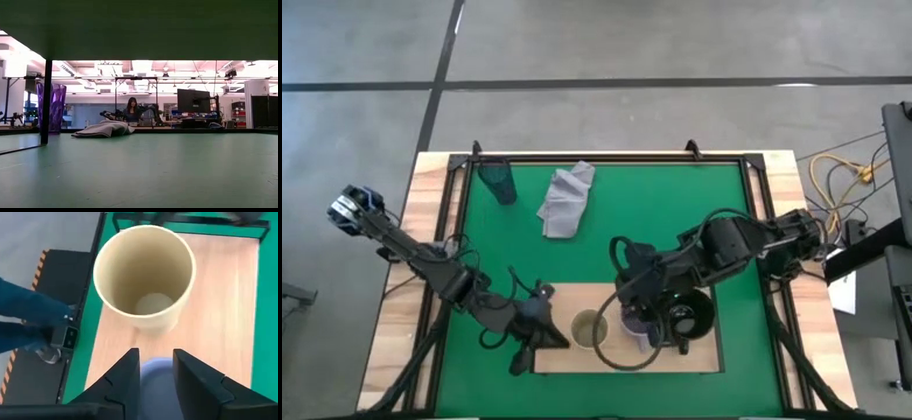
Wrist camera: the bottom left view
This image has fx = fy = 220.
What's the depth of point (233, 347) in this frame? Its depth is about 26.3 cm.
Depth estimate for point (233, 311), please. About 27.4 cm.
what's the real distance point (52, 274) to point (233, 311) approx 132.1 cm
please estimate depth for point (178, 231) About 30.7 cm.
